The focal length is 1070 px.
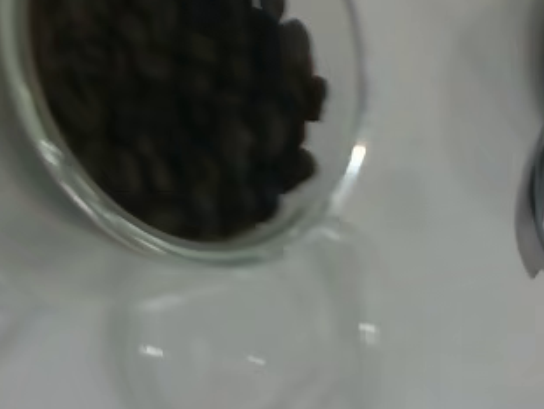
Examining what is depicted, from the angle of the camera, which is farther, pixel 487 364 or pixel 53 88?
pixel 487 364

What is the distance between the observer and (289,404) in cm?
32.3

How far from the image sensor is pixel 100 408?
28.6 cm

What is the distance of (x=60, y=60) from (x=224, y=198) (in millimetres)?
44

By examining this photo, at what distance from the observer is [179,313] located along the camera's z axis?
0.304 metres

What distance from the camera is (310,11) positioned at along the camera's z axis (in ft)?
0.847

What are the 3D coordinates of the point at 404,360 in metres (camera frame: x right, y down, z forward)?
(0.045, 0.053, 0.355)

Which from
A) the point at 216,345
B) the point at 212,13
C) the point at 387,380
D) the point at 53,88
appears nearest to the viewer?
the point at 53,88

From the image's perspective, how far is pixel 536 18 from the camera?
0.415 metres

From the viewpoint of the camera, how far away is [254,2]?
0.245 m

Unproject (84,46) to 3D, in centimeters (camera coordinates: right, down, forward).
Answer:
(-3.7, -3.1, 21.7)

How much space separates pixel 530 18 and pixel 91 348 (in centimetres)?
22.2

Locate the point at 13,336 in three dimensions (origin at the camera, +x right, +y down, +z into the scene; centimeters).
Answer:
(-6.6, 3.4, 27.4)

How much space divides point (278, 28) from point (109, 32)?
4.4cm

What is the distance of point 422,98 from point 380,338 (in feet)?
0.281

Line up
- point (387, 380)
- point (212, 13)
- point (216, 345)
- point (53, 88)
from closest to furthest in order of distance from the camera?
point (53, 88) < point (212, 13) < point (216, 345) < point (387, 380)

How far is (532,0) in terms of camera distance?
415 millimetres

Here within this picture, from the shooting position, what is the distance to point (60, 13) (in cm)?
21.4

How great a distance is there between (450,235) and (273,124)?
0.150 m

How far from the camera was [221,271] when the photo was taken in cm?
31.4

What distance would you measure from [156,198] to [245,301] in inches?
4.15

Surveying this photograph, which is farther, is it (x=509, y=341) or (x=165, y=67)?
(x=509, y=341)

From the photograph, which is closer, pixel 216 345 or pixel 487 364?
pixel 216 345
